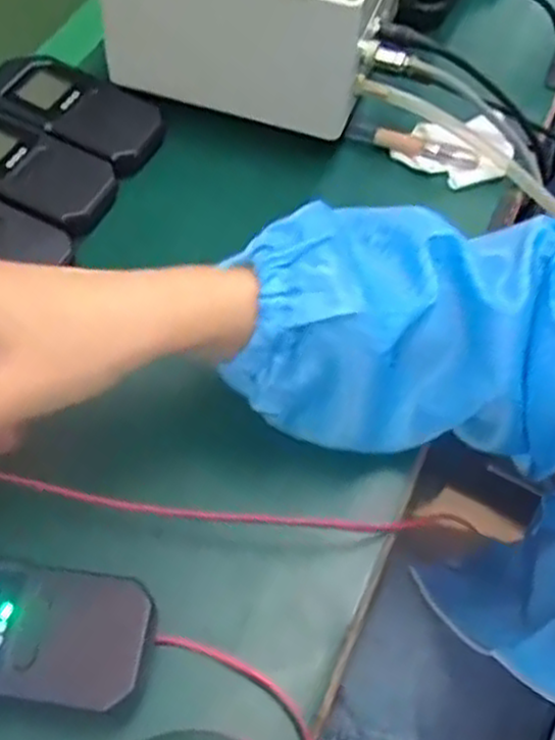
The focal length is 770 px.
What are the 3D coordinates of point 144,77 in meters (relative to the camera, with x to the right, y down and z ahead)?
(-0.083, -0.183, 0.479)

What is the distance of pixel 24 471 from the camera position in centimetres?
42.7

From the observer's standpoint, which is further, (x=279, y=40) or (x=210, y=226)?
(x=210, y=226)

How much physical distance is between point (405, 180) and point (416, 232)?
0.16 metres

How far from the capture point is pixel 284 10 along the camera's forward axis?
0.41 metres

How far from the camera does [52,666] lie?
298mm

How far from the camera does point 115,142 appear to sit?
47.1cm

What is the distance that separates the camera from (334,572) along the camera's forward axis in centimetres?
35.8

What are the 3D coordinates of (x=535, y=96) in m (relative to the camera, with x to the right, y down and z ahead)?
(0.180, -0.192, 0.559)

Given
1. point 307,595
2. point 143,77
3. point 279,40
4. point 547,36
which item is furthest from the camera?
point 547,36

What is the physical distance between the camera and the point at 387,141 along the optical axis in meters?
0.50

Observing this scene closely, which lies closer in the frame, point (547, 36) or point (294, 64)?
point (294, 64)

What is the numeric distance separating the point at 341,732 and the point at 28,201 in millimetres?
353

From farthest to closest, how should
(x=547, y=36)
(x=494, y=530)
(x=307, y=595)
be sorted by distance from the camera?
1. (x=494, y=530)
2. (x=547, y=36)
3. (x=307, y=595)

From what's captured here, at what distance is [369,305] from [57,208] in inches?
8.68

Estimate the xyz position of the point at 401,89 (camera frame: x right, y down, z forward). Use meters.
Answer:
(0.076, -0.173, 0.485)

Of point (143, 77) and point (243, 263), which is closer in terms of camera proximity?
point (243, 263)

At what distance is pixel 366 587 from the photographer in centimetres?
35.6

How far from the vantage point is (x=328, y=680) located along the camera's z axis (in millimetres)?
329

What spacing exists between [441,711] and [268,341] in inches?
10.46

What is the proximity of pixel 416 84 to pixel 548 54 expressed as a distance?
0.13m

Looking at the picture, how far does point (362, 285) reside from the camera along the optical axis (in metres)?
0.32

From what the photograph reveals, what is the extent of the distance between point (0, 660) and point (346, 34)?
35.3 centimetres
